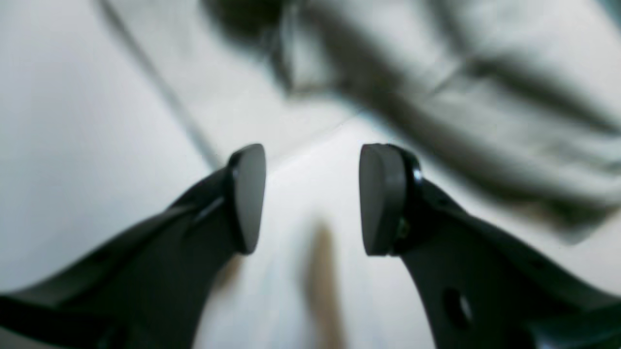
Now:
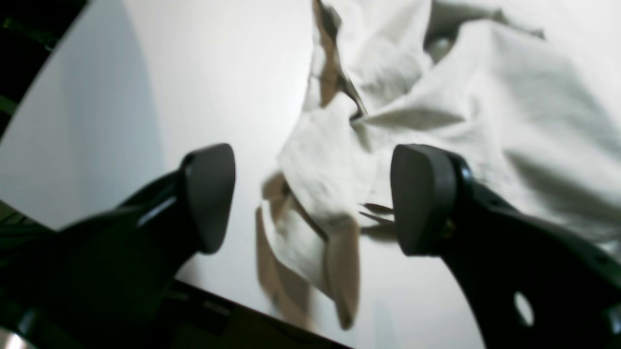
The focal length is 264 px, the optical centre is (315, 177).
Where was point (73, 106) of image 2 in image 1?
out of view
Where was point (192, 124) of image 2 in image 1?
out of view
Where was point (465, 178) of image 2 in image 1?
on the gripper
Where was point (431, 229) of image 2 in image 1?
on the gripper
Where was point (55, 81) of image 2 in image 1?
out of view
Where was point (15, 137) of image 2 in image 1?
out of view
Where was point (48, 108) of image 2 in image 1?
out of view
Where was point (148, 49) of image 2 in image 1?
out of view
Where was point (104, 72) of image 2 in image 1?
out of view
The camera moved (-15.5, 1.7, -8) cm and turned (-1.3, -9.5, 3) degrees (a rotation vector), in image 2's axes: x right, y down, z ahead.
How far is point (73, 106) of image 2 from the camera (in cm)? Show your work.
Match in image 1: out of view, so can't triangulate
Depth by eye: about 20.1 cm
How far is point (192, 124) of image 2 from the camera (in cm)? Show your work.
Match in image 1: out of view, so can't triangulate
Depth by eye: about 21.3 cm
